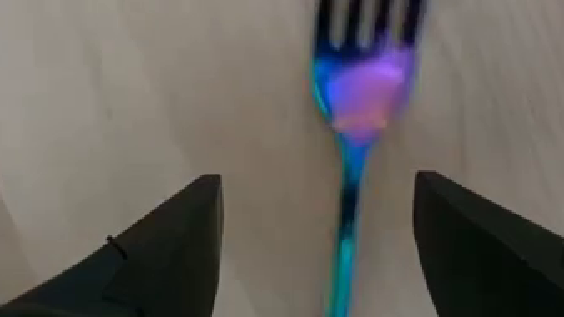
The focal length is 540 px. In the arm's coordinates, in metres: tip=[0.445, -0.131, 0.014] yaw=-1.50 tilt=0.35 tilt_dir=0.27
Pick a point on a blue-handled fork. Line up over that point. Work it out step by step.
Blue-handled fork: pixel (349, 100)
Spot straight below the gripper: (316, 180)
Offset right in the image: about 0.007 m
Offset up in the image: about 0.019 m
Image right, in the arm's axes = (cos(yaw), sin(yaw)) = (cos(-1.50), sin(-1.50)) = (0.071, -0.997)
Image up, in the arm's axes = (-sin(yaw), cos(yaw)) = (0.997, 0.071)
Move = offset right * image right + offset up * image up = 0.007 * (0.071, -0.997) + 0.019 * (0.997, 0.071) = (0.019, -0.006) m
Goal = tip + move = (0.445, -0.131) + (0.019, -0.006) = (0.464, -0.137) m
Length of the move = sqrt(0.019^2 + (-0.006)^2) = 0.01992 m
Lined up before moving (within 0.02 m)? 0.01992 < 0.02, so yes
